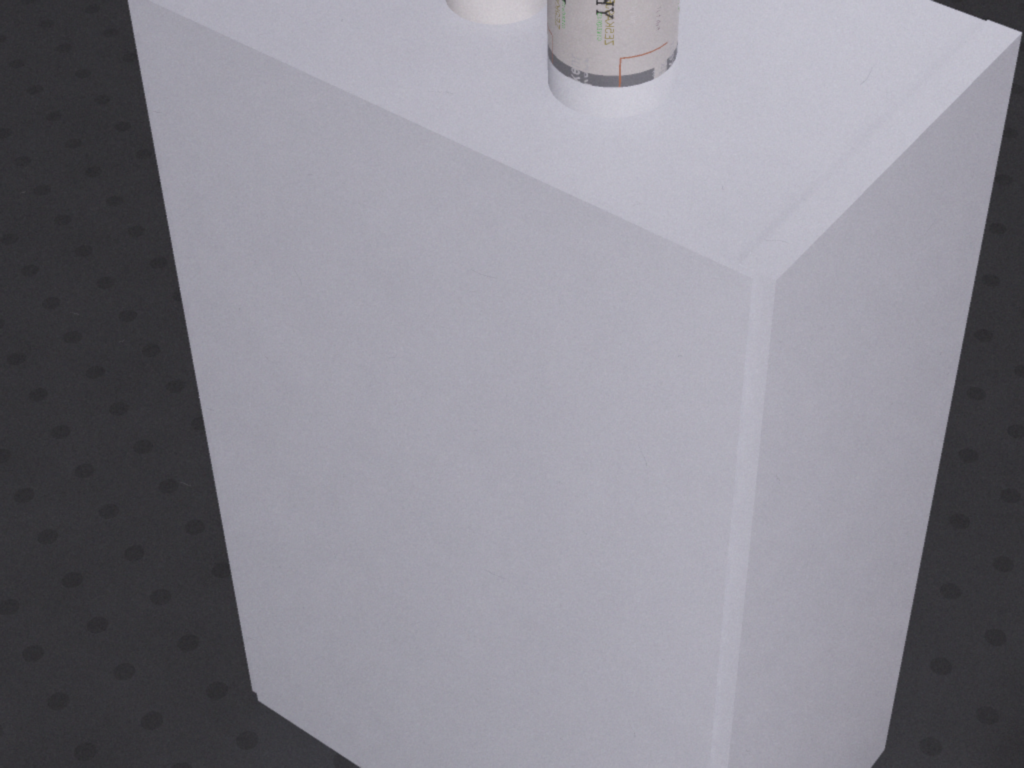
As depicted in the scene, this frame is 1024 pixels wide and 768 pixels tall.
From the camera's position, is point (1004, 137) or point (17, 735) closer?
point (17, 735)

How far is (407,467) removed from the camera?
0.965 meters

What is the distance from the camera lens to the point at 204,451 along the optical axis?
1.391 meters

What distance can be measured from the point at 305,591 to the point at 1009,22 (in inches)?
37.04

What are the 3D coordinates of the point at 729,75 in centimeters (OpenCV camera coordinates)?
(9.0, -12.7, 82.5)

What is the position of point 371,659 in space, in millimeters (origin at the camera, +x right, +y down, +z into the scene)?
(-78, 153, 1108)

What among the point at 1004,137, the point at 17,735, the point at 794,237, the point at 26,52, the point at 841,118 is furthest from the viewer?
the point at 26,52

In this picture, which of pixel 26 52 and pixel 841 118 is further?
pixel 26 52

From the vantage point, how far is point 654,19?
0.778 m

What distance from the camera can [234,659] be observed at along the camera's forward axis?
1.261 metres

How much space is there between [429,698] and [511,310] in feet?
1.075

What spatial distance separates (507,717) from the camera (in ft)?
3.442

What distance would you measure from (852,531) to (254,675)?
1.412 ft

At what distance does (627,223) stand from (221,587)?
62.2cm

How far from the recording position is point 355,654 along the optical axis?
1.117 m

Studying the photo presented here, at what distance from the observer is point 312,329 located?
94.6cm

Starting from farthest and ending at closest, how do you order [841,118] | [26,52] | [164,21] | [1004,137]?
1. [26,52]
2. [1004,137]
3. [164,21]
4. [841,118]

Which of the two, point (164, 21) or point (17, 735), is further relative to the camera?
point (17, 735)

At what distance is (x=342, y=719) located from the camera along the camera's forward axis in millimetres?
1177

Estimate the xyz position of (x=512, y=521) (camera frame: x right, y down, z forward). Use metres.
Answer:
(0.000, 0.064, 0.934)

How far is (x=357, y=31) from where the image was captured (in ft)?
2.796

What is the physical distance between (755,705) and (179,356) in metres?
0.652

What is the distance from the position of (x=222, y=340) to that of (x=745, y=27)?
0.318m
